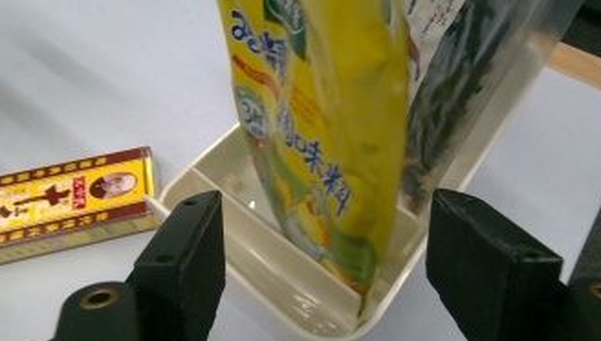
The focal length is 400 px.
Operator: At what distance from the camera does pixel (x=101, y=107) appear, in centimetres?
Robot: 34.9 cm
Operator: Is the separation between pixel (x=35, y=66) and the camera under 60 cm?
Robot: Yes
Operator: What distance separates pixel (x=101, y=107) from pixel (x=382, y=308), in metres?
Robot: 0.302 m
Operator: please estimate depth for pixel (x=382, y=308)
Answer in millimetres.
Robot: 163 mm
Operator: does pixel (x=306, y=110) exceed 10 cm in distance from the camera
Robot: Yes
